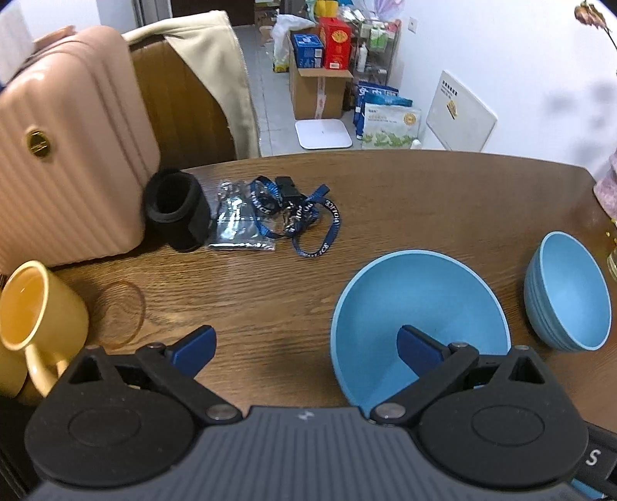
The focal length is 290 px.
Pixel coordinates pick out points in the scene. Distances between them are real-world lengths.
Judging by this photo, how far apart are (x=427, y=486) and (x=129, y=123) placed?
314 millimetres

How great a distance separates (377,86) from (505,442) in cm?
187.3

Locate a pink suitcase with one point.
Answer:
(65,169)

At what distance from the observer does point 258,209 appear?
0.304m

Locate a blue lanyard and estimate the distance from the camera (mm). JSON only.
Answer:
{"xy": [297, 215], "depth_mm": 305}

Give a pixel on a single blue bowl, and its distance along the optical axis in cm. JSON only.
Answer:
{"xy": [417, 304], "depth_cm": 24.5}

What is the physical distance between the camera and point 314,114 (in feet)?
5.508

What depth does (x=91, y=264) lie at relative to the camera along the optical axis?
0.278 m

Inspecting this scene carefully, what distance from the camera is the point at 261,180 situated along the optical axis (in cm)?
31.9

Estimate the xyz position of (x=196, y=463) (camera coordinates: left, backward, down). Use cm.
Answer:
(2.1, -4.1, 3.9)

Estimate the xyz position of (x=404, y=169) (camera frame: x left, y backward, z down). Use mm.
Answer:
(-137, -381, -124)

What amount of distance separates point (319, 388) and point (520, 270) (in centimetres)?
29.3

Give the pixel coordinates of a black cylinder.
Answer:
(177, 210)

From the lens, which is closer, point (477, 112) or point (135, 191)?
point (135, 191)

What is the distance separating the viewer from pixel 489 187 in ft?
1.246

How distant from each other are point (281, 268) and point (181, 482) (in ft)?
0.844

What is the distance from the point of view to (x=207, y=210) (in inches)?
11.65

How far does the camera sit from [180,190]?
0.908 ft

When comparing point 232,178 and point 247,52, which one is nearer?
point 232,178

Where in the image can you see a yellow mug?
(34, 315)

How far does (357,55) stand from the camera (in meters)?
1.445

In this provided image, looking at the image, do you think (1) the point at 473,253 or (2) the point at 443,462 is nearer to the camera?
(2) the point at 443,462
